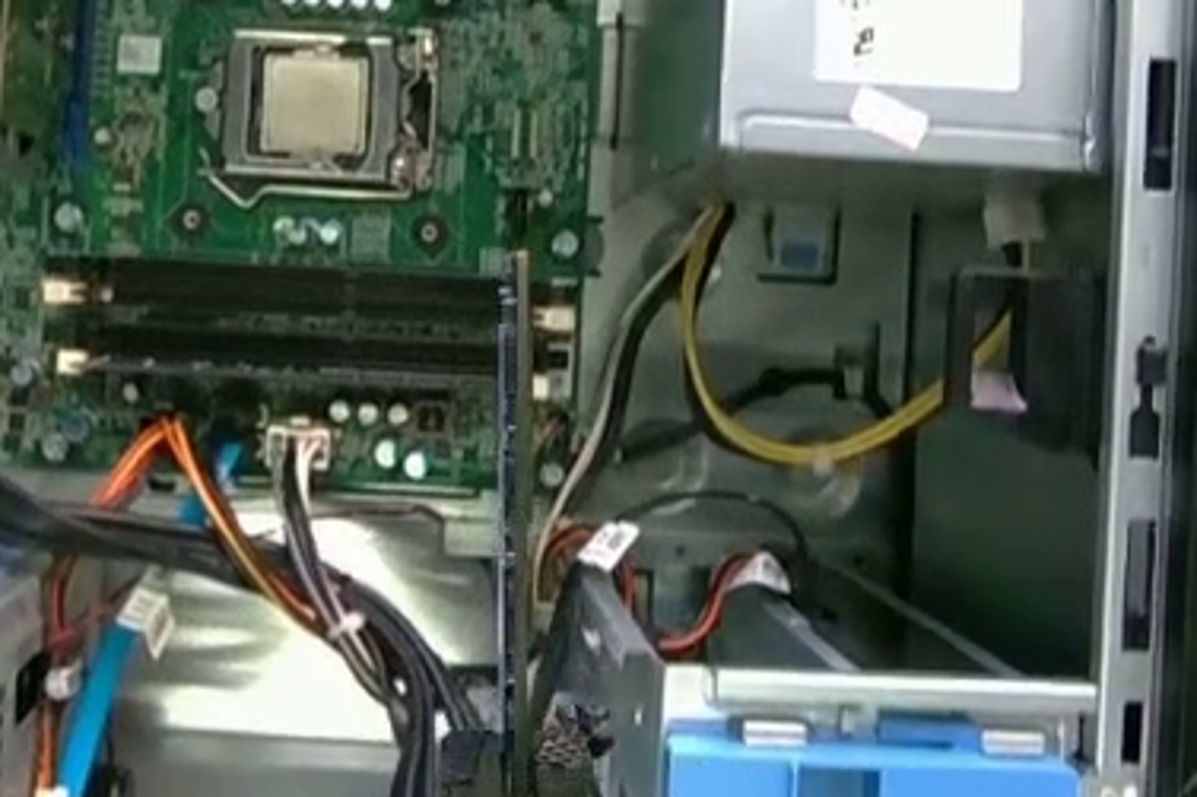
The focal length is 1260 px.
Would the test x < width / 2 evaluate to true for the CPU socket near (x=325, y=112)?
Yes.
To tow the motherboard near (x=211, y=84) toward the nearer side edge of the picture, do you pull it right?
No.
